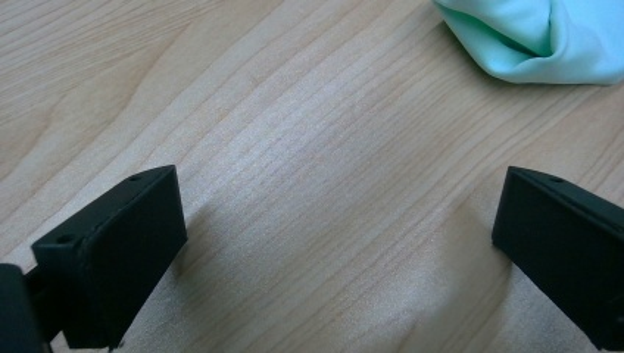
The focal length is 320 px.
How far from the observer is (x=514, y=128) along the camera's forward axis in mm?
112

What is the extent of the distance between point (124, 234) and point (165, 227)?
1.3cm

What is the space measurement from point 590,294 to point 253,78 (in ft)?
0.37

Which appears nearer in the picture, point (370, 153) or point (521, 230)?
point (521, 230)

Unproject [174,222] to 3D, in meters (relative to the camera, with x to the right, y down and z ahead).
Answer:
(-0.034, 0.011, 0.079)

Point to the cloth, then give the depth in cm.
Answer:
(537, 37), 10.7 cm

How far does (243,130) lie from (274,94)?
1.8cm

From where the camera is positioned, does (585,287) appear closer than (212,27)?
Yes

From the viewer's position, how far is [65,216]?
9.8cm

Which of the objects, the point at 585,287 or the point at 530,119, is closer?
the point at 585,287

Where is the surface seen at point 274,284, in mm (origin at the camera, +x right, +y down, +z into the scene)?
(-11, 31, 90)

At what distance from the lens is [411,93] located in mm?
118

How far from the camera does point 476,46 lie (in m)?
0.12

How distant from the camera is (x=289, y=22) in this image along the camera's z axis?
132 mm

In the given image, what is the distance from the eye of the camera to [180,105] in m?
0.12

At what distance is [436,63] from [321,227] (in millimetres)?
79

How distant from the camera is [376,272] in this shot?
0.301ft

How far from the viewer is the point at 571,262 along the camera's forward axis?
0.07m
